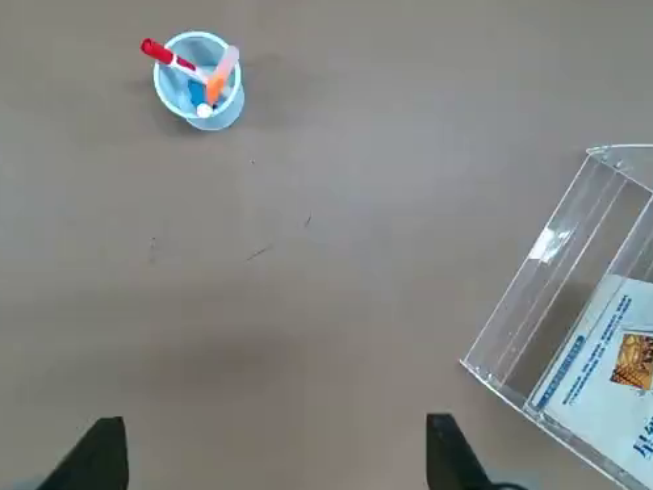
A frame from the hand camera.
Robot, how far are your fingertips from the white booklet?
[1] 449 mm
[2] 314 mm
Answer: 1
